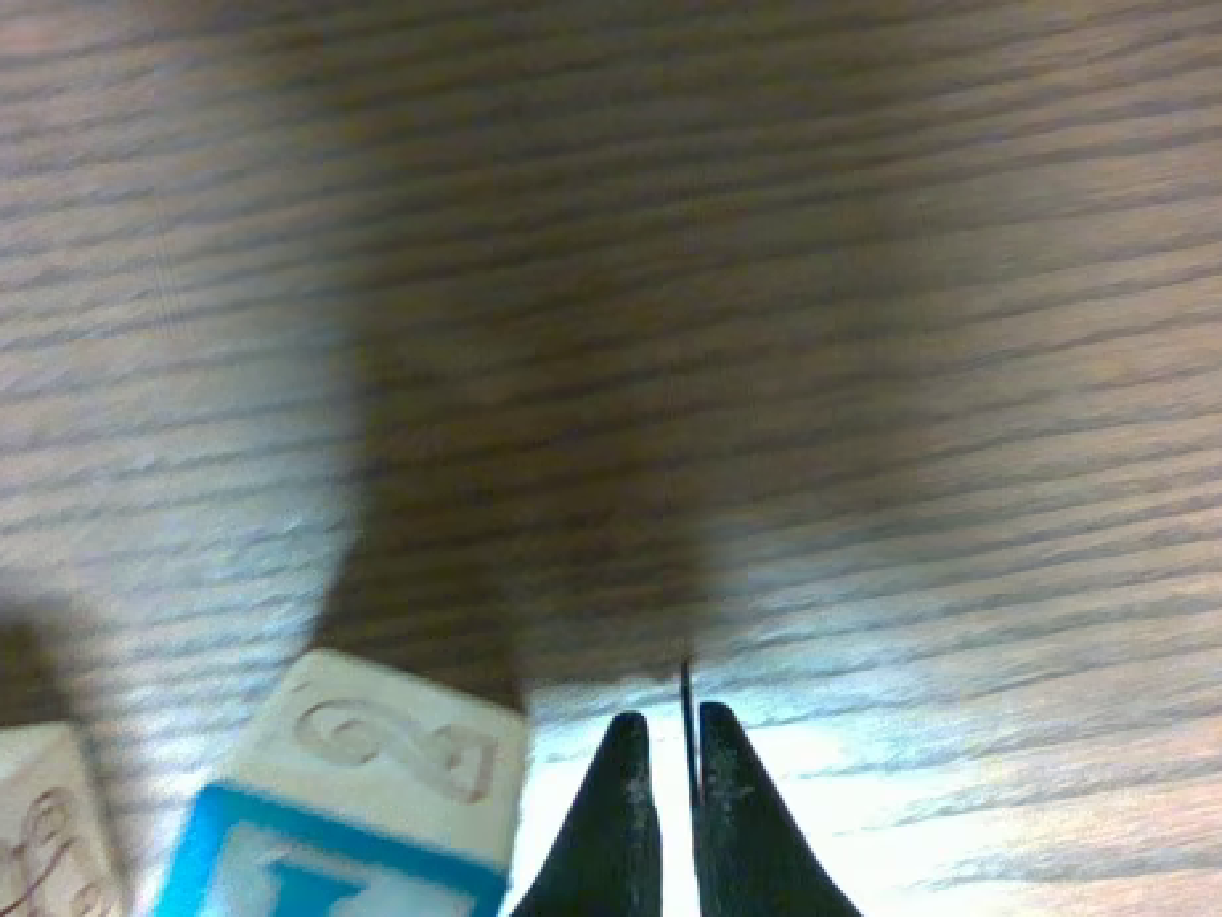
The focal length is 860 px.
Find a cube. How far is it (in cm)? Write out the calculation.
Pixel: (348, 838)
Endpoints: (202, 790), (505, 886)
Span in pixels = sqrt((505 - 202)^2 + (886 - 790)^2) = 318 px
Actual span: about 3.1 cm
Distance = focal length * actual span / span in pixels = 860 * 3.1 / 318 = 8.4 cm
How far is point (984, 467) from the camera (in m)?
0.106
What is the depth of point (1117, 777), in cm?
11.5
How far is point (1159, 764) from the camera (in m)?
0.116
